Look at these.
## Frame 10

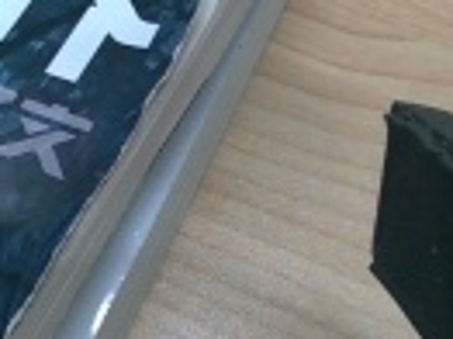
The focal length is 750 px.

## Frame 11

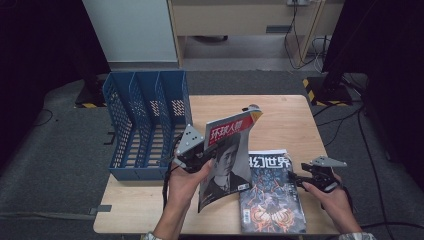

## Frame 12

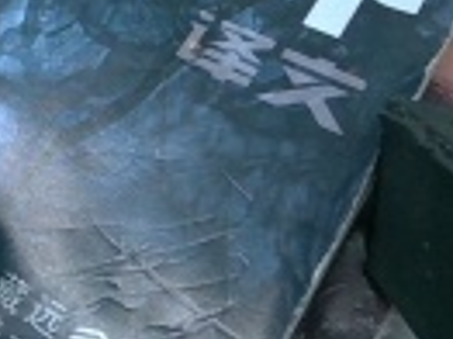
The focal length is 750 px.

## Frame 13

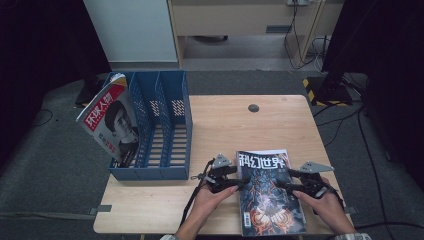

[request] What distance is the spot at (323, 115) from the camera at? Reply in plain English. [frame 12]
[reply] The camera is separated from the spot at (323, 115) by 10.9 cm.
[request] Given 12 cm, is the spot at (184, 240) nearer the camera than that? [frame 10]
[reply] No.
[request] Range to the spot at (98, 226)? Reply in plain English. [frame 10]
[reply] From the look of it, the spot at (98, 226) is 11.2 cm from the camera.
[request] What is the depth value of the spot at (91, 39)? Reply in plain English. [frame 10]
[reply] The distance between the camera and the spot at (91, 39) comes out to 12.5 cm.
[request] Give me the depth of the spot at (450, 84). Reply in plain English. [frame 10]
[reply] The range from the camera to the spot at (450, 84) is 16.8 cm.
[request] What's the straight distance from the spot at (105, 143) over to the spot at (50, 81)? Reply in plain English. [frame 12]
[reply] Taking depth into account, the spot at (105, 143) and the spot at (50, 81) are 1.6 cm apart.
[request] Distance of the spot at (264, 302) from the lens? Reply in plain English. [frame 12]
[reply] The z-distance from the camera to the spot at (264, 302) is 10.3 cm.
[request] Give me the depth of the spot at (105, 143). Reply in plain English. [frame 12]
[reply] The distance between the camera and the spot at (105, 143) comes out to 11.4 cm.
